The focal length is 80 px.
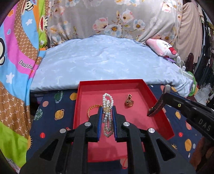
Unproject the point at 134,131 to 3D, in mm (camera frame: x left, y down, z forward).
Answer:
(-25, 41, 64)

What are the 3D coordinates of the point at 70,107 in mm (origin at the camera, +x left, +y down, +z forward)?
(120, 68, 246)

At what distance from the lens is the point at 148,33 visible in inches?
31.63

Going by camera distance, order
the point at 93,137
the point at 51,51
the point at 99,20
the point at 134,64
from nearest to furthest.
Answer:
the point at 93,137
the point at 134,64
the point at 51,51
the point at 99,20

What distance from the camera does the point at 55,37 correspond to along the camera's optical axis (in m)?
0.733

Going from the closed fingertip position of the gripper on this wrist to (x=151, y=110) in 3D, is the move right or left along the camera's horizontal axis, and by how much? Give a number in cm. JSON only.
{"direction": "right", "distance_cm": 10.0}

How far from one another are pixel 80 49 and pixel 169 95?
0.655 meters

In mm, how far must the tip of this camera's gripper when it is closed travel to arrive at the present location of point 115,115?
39

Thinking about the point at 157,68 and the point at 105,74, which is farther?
the point at 157,68

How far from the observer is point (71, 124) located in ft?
0.662

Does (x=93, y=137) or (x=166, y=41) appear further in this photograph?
(x=166, y=41)

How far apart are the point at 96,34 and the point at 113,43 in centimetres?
26.9

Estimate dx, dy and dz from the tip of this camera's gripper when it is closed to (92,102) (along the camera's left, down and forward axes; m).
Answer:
(0.047, 0.016, 0.137)

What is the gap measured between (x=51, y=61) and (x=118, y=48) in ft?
1.842

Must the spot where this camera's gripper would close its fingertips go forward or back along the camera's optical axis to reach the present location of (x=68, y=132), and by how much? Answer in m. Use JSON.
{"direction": "back", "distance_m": 0.063}

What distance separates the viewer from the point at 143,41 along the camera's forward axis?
899 mm

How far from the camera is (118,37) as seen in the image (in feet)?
2.975

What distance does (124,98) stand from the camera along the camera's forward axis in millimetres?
287

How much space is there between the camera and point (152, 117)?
0.751 ft

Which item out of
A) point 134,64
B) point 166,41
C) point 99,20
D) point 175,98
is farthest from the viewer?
point 166,41

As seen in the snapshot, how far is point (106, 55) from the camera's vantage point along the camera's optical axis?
500mm

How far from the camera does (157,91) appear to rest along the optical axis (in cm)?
32.5

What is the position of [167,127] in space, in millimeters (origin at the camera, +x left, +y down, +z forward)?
(-168, 112, 161)

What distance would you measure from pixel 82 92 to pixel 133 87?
7.80 inches

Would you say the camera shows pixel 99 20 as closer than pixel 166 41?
Yes

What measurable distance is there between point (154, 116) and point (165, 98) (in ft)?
0.488

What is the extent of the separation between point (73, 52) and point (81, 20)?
1.679ft
